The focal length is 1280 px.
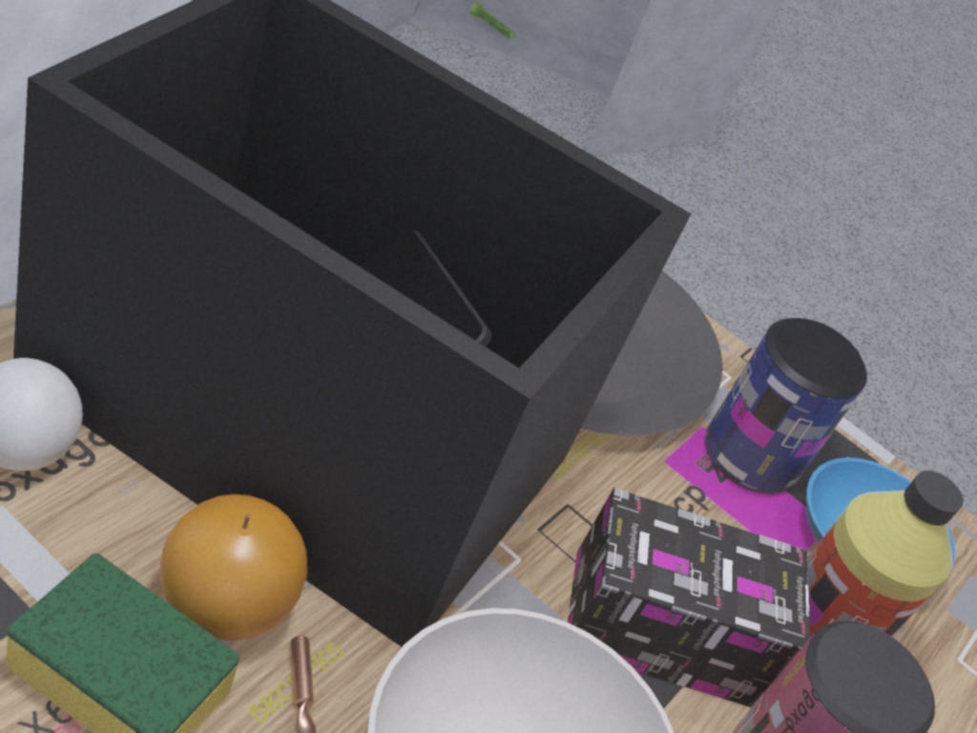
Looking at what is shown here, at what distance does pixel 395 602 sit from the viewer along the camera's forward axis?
71.2 centimetres

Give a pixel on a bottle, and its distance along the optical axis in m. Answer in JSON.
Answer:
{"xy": [883, 555], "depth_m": 0.737}

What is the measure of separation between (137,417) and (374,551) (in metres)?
0.164

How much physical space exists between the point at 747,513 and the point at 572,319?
319 mm

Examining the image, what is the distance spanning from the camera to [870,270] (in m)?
2.743

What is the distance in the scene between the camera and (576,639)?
0.693 meters

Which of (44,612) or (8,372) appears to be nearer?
(44,612)

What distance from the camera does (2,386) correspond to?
701 millimetres

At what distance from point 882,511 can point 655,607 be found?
146mm

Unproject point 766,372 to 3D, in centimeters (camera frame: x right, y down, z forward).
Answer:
(18.4, 0.4, 84.8)

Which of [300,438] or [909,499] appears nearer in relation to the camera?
[300,438]

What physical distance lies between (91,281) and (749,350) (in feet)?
1.743

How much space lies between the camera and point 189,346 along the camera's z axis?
0.685m

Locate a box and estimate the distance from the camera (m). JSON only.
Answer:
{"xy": [691, 597], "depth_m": 0.729}

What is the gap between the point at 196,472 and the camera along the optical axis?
2.435 feet

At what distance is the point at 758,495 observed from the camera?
904mm

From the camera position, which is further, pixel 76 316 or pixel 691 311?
pixel 691 311

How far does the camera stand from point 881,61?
3.477 meters

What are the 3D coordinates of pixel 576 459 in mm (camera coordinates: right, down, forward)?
(60, 64, 876)
